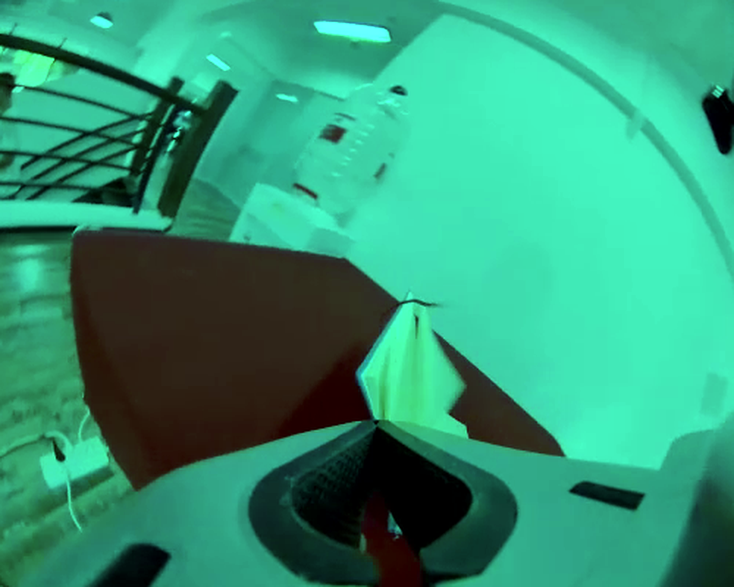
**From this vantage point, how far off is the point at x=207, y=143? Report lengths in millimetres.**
The point at x=207, y=143 sits about 1375 mm away.

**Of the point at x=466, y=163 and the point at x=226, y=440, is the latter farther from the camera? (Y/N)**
N

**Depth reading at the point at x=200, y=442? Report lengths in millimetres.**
The camera is 106 mm from the point at x=200, y=442.

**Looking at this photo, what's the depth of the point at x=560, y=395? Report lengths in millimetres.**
650 mm, roughly.

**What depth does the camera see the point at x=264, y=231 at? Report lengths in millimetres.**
The point at x=264, y=231 sits about 657 mm away.

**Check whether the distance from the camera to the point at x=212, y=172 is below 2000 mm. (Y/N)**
N

